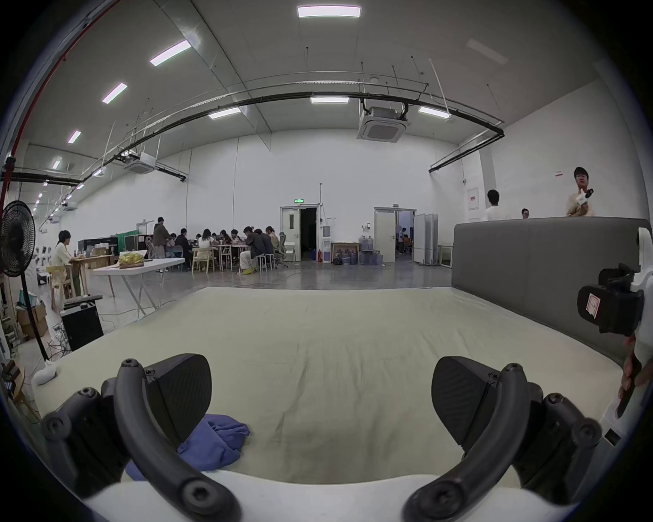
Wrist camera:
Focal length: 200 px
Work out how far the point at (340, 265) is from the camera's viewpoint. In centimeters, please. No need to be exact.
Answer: Around 671 cm.
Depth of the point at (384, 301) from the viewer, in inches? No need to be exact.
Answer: Around 44 in.
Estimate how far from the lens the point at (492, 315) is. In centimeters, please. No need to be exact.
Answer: Around 76 cm.
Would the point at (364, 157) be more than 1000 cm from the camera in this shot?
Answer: Nope.
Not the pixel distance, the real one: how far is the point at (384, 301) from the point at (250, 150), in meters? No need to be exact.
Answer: Around 8.29 m.
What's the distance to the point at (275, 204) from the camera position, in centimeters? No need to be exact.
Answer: Around 724 cm.
